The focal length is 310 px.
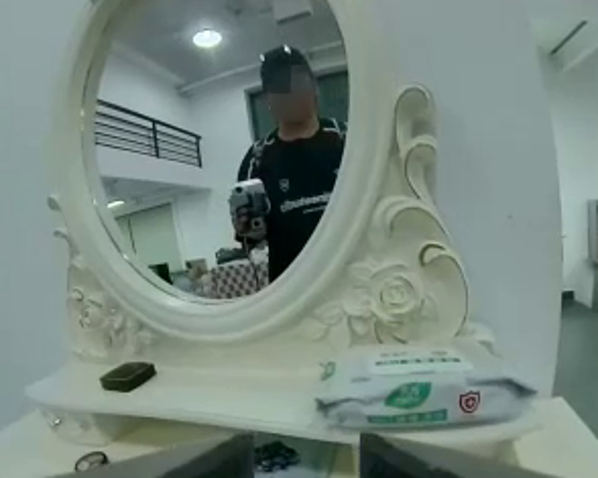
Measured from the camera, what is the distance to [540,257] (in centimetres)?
33.3

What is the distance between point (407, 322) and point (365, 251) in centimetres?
9.7

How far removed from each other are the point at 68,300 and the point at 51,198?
0.188m

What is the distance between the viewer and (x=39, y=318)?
523 millimetres

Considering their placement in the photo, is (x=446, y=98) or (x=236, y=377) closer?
(x=446, y=98)

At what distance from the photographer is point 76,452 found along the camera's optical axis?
344mm

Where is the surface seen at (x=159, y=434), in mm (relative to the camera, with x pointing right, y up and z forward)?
(-220, -297, 391)

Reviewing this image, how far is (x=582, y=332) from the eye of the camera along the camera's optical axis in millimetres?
2054

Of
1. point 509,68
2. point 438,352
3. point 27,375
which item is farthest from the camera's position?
point 27,375

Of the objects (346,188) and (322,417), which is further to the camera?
(346,188)

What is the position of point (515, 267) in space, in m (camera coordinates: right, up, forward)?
(0.273, -0.028, 0.339)

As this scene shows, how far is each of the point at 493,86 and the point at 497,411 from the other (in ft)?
1.179

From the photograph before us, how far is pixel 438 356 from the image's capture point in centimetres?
26.1

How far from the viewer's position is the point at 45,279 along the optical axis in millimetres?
501

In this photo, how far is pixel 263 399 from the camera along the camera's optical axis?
12.73 inches

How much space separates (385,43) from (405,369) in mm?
351

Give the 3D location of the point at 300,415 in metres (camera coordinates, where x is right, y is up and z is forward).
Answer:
(0.001, -0.179, 0.278)

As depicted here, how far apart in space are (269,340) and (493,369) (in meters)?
0.272

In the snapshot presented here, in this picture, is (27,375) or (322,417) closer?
(322,417)

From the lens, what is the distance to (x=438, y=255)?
32.6 cm

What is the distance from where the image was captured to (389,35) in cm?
33.0

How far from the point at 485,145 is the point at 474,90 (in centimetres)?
6.7

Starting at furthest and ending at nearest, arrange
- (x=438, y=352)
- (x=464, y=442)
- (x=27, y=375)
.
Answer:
(x=27, y=375)
(x=438, y=352)
(x=464, y=442)
